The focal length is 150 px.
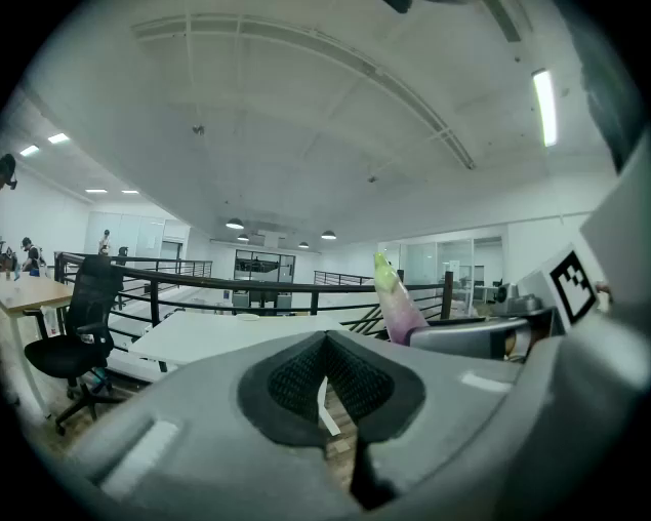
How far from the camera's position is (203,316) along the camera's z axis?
911 millimetres

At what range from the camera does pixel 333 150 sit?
2.940 metres

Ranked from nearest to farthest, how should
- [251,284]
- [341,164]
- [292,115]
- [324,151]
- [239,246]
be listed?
[251,284] → [292,115] → [324,151] → [341,164] → [239,246]

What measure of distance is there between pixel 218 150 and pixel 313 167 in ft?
7.401

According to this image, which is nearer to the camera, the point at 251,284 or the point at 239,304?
the point at 251,284

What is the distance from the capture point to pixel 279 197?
193.84 inches

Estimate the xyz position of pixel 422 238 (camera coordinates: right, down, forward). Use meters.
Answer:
(3.615, -0.813, 5.162)

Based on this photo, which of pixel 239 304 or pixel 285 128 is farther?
pixel 239 304

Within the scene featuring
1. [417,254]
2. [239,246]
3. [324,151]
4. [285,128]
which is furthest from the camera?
[239,246]

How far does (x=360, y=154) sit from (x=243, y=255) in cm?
696.0

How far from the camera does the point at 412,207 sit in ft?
14.263

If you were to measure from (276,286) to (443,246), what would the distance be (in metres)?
5.794

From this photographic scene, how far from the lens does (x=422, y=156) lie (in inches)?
104.38

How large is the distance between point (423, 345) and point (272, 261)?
8.258 m

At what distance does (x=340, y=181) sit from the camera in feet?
13.103

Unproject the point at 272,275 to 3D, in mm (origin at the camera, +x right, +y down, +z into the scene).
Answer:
(-2781, 781, 7822)

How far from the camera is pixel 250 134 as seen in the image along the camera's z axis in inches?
93.80

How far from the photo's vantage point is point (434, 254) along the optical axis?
499.4 cm

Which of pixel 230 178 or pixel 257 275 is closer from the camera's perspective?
pixel 230 178

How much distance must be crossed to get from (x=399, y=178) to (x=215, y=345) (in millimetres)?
4642

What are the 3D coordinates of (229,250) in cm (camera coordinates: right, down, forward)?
(-486.6, -48.2, 708.9)

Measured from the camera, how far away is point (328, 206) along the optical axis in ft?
17.858

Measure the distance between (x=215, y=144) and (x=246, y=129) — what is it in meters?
0.801
